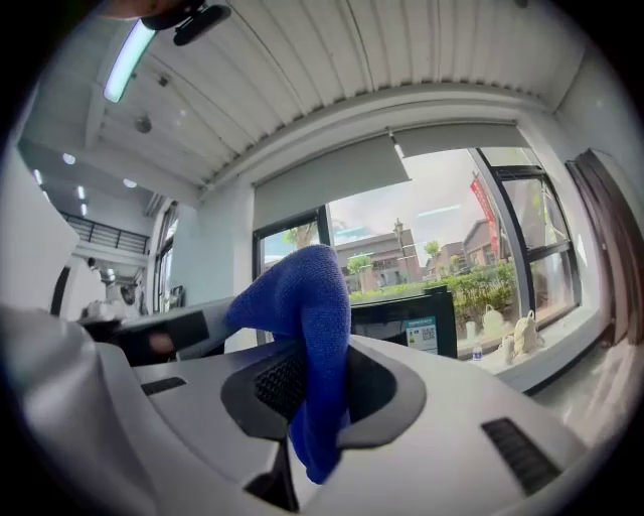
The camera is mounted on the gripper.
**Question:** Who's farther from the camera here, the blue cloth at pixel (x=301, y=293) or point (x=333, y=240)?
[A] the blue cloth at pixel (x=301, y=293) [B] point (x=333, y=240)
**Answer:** B

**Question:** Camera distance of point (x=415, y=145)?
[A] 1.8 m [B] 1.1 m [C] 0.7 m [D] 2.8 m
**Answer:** B

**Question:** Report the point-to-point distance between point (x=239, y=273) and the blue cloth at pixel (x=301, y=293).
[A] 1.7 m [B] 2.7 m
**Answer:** A

